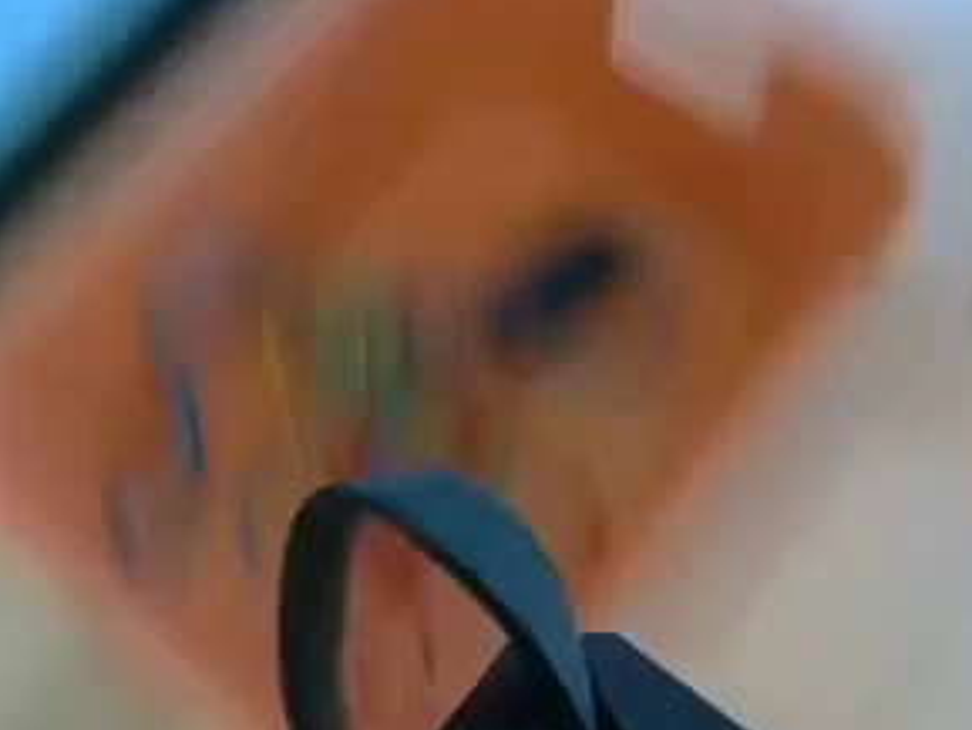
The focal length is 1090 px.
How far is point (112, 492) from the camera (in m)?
0.275
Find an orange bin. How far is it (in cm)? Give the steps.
Pixel: (442, 132)
Opposite edges: (121, 631), (632, 82)
Size in pixels = sqrt((632 - 121)^2 + (631 - 82)^2) = 750 px
Physical size: about 20.6 cm
Depth = focal length * physical size / size in pixels = 1090 * 20.6 / 750 = 29.9 cm
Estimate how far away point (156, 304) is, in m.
0.266
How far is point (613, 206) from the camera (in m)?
0.321
